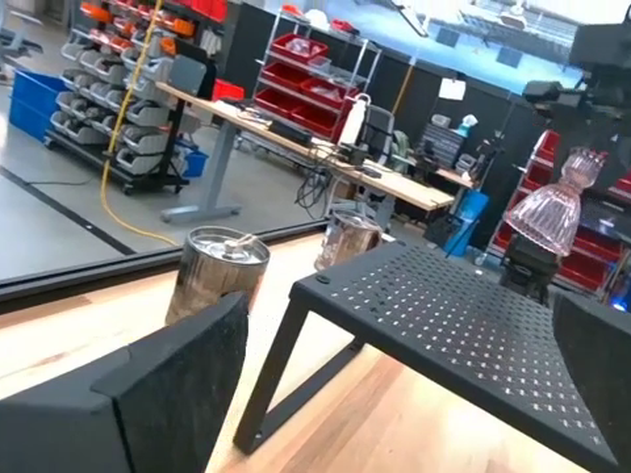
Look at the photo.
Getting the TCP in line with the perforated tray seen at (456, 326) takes 4.8 centimeters to the right and 9.4 centimeters down.
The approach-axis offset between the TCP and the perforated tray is 14.9 centimeters.
